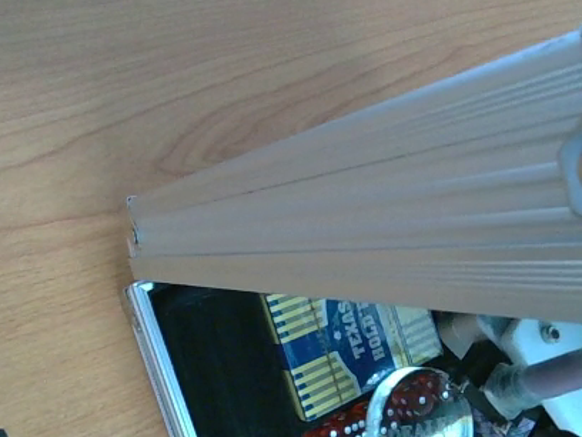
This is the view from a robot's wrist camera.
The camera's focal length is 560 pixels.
[request] Estimate how far point 208,326 lies from point 149,303 in the physical scene. Report lengths in mm.
[reply] I get 32 millimetres.
[request] distance camera point 358,3
Report lengths in mm.
[reply] Depth: 357 millimetres.
[request] depth of point 149,303
Report lengths in mm.
[reply] Roughly 224 millimetres from the viewpoint.
[request] Straight-line distance, point 19,66 to point 323,372? Report lengths in mm.
[reply] 196 millimetres or so.
[request] Of point 208,326 and point 561,422, which is a longer way from the camera?
[reply] Point 208,326, it's more distant.
